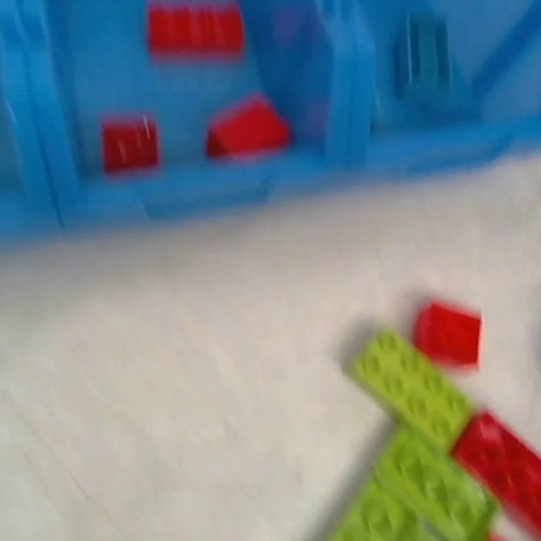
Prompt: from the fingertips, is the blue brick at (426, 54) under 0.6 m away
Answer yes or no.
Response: yes

